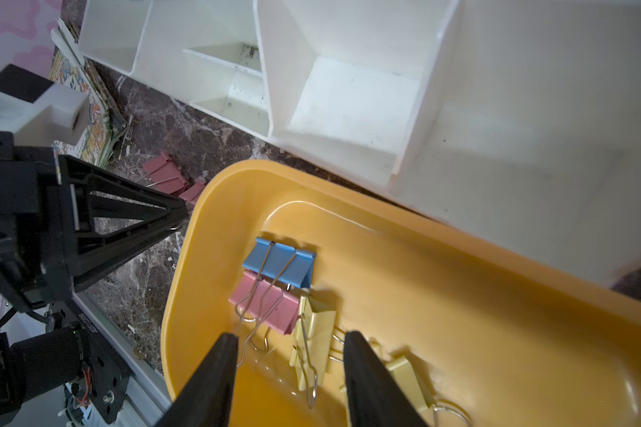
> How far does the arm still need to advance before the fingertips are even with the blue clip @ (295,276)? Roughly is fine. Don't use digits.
Seven centimetres.
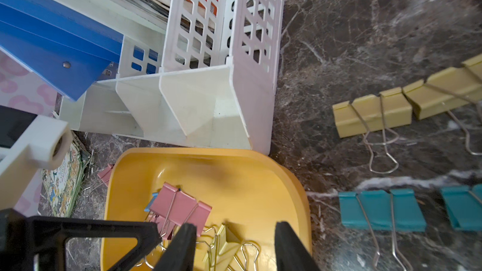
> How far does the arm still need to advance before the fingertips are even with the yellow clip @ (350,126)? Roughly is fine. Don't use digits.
Nine centimetres.
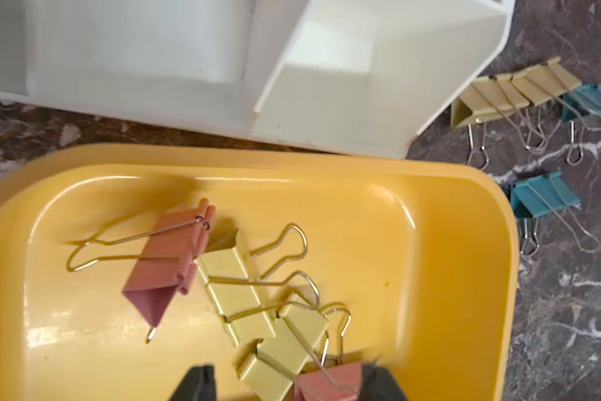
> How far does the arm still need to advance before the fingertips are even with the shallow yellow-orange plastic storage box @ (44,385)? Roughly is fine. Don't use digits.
Six centimetres.
